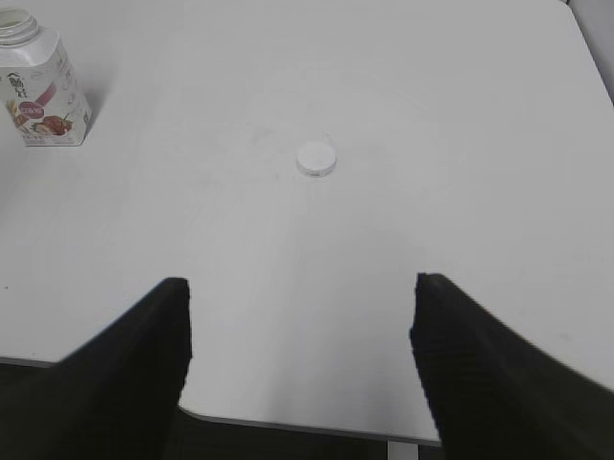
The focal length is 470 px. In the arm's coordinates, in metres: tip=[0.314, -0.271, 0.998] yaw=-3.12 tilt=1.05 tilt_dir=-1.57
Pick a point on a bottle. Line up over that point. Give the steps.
Bottle: at (41, 91)
Going straight down, the gripper lands at: (286, 457)
Offset right in the image ≈ -0.208 m
Offset up in the image ≈ 0.271 m
Image right, in the arm's axes = (cos(yaw), sin(yaw)) = (cos(-3.12), sin(-3.12)) = (-1.000, -0.022)
Image up, in the arm's axes = (-sin(yaw), cos(yaw)) = (0.022, -1.000)
Move = offset right × image right + offset up × image up = -0.208 × (-1.000, -0.022) + 0.271 × (0.022, -1.000) = (0.214, -0.266) m
Goal = tip + move = (0.314, -0.271) + (0.214, -0.266) = (0.528, -0.537) m
Distance to move = √(0.214² + (-0.266)²) = 0.341 m
Lined up before the move (within 0.02 m)? 0.341 ≥ 0.02, so no
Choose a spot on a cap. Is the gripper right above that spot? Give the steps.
Cap: at (316, 159)
Going straight down, the gripper lands at: (286, 457)
Offset right in the image ≈ 0.027 m
Offset up in the image ≈ 0.257 m
Image right, in the arm's axes = (cos(yaw), sin(yaw)) = (cos(-3.12), sin(-3.12)) = (-1.000, -0.022)
Image up, in the arm's axes = (-sin(yaw), cos(yaw)) = (0.022, -1.000)
Move = offset right × image right + offset up × image up = 0.027 × (-1.000, -0.022) + 0.257 × (0.022, -1.000) = (-0.021, -0.258) m
Goal = tip + move = (0.314, -0.271) + (-0.021, -0.258) = (0.293, -0.529) m
Distance to move = √((-0.021)² + (-0.258)²) = 0.259 m
Lined up (within 0.02 m)? 0.259 ≥ 0.02, so no
